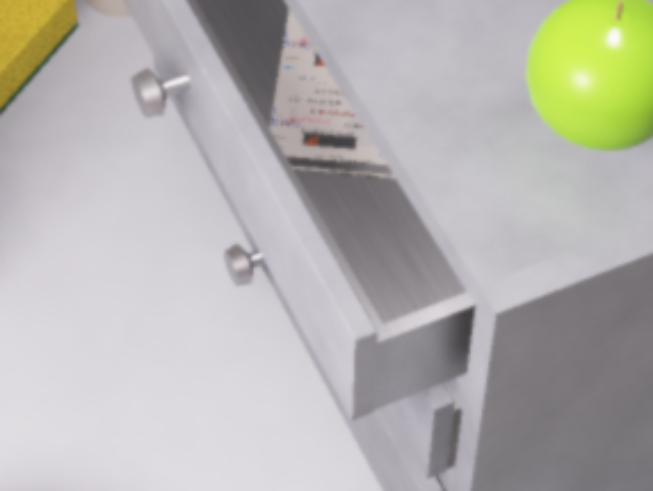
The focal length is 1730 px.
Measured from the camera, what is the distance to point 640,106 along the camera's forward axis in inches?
31.53

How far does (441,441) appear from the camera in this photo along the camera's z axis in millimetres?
925

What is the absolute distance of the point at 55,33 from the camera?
1.275 meters

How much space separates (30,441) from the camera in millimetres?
1091

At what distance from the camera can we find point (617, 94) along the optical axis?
0.797 metres
